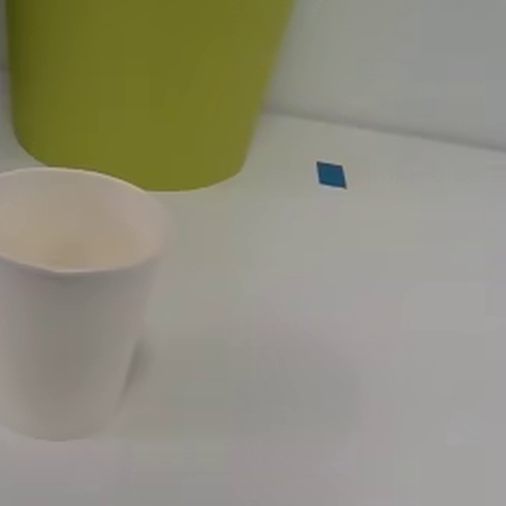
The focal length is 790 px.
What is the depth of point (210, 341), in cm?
36.5
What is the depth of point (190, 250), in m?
0.430
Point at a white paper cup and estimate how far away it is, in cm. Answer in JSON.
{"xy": [65, 283], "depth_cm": 24.7}
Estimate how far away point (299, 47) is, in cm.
59.9
